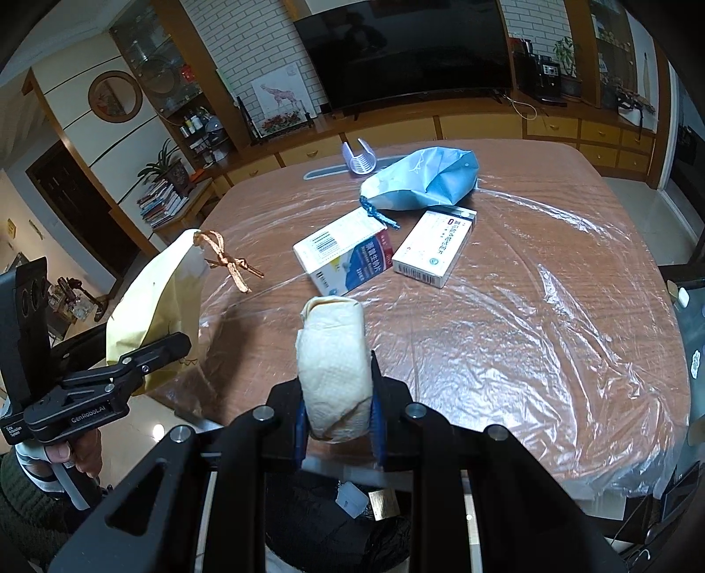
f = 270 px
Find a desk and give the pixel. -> [529, 309]
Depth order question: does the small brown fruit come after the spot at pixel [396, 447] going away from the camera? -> not visible
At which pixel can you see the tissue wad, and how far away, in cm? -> [335, 366], 8.4 cm
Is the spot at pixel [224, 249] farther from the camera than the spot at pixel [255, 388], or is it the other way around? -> the spot at pixel [224, 249]
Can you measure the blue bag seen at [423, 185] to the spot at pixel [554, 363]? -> 19.9 cm
